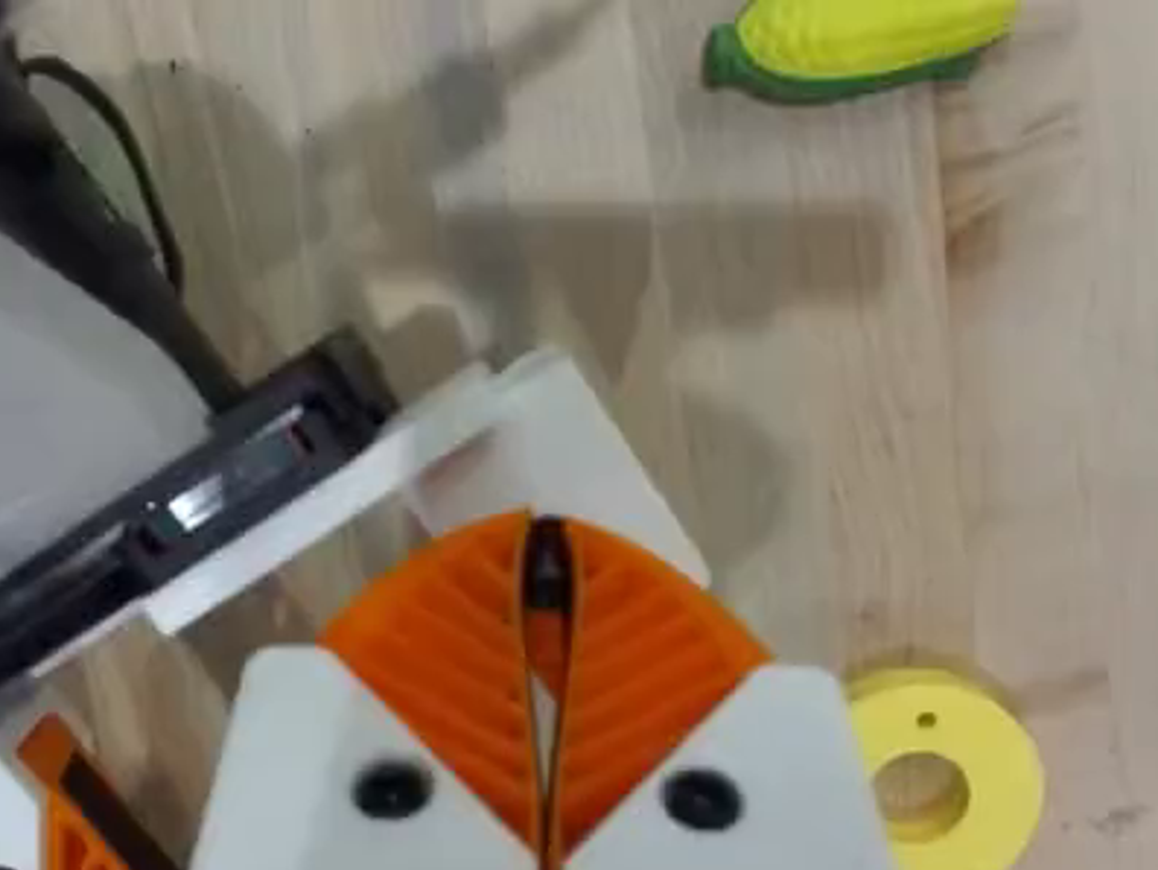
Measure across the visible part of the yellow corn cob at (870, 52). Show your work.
Physical span ≈ 8.2 cm
Edge pixels: (704, 52), (981, 52)
Span in the image = 981 - 704 = 277 px
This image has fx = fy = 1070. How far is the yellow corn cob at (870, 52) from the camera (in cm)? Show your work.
Distance = focal length × physical span / span in the image = 1070 × 8.2 / 277 = 31.7 cm
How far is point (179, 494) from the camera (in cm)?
17.7
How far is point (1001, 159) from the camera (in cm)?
34.5
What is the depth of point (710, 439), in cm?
36.9
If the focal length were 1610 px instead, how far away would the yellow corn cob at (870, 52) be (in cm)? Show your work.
Distance = focal length × physical span / span in the image = 1610 × 8.2 / 277 = 47.7 cm
